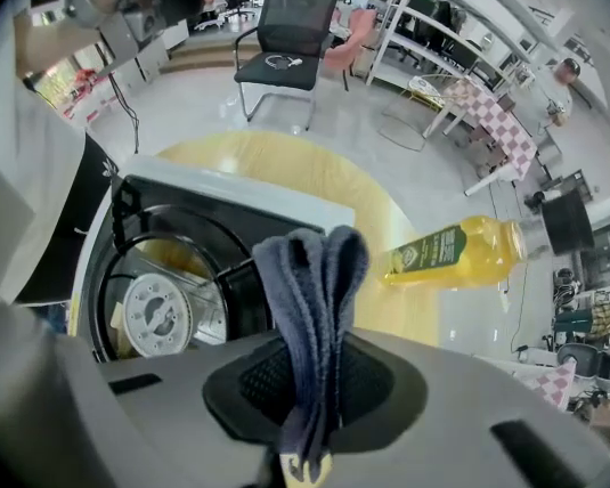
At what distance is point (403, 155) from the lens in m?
1.247

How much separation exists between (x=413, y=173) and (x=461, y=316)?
1.223 metres

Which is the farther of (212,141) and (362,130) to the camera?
(362,130)

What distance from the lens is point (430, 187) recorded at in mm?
1198

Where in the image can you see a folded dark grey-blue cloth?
(317, 285)

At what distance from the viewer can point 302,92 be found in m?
1.318

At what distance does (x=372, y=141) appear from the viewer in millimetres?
1244

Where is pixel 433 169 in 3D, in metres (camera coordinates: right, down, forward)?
(1.181, -0.690, 1.257)

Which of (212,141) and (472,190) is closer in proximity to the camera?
(212,141)

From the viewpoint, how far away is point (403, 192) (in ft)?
3.781

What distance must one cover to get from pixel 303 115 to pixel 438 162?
4.405 feet

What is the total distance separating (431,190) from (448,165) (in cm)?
52.3

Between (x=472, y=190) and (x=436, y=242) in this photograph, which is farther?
(x=472, y=190)

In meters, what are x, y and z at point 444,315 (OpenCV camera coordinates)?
(1.001, 0.530, 0.974)

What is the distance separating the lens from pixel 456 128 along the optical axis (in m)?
1.531

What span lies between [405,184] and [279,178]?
1.299 metres

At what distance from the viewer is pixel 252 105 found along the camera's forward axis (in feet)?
4.000

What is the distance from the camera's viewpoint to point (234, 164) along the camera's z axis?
24.2cm
